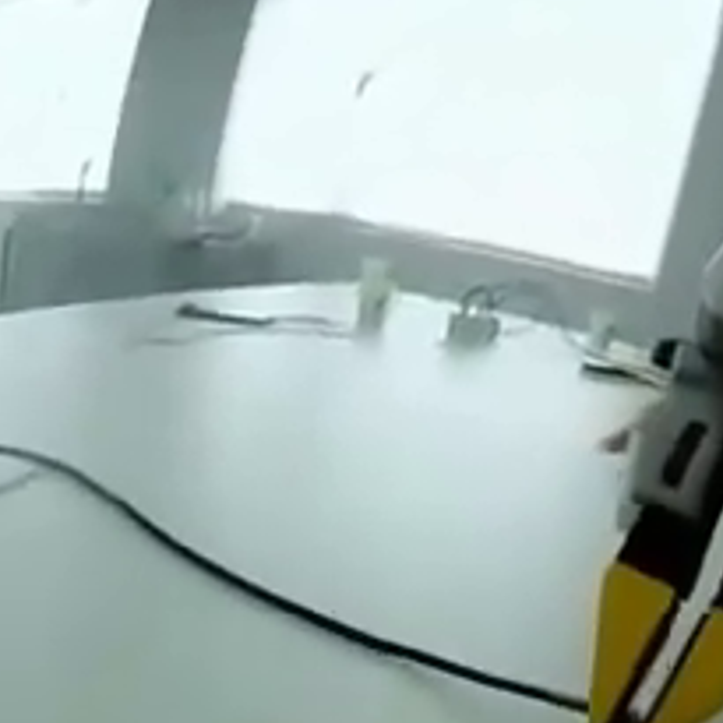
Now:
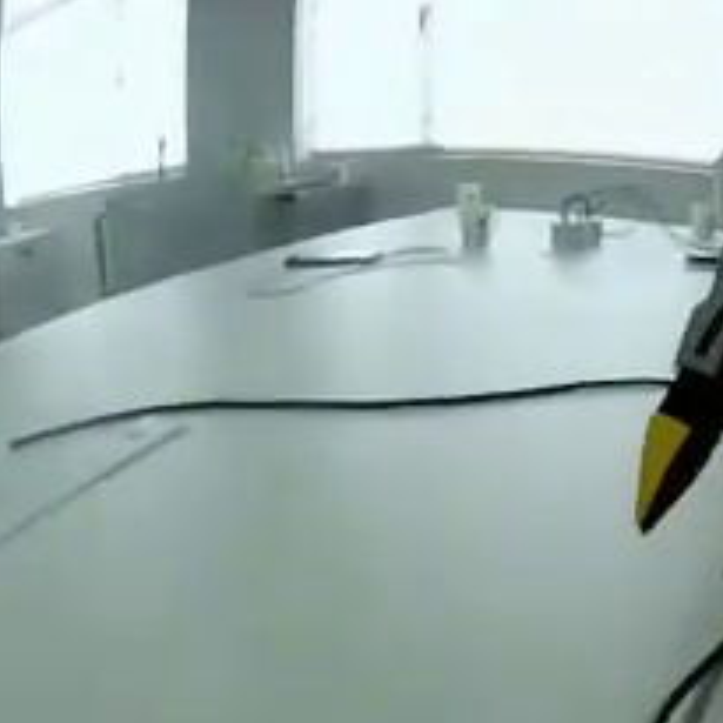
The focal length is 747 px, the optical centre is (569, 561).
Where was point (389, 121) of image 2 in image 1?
[310, 184]
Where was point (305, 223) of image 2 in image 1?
[207, 274]
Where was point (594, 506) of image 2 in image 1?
[467, 623]
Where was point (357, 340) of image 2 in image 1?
[236, 407]
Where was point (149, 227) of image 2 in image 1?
[57, 249]
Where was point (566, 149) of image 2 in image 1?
[476, 241]
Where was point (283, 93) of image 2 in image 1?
[214, 136]
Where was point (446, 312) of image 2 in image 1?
[329, 391]
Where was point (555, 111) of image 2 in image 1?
[473, 200]
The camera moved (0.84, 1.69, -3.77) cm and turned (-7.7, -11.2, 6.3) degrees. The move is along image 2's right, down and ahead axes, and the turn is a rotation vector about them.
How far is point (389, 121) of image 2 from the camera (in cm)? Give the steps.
Same point in image 1: (310, 184)
Lens distortion: too large to triangulate
Depth ~ 255.0 cm
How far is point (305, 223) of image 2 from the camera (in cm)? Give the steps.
Same point in image 1: (207, 274)
Lens distortion: too large to triangulate
Depth ~ 261.7 cm
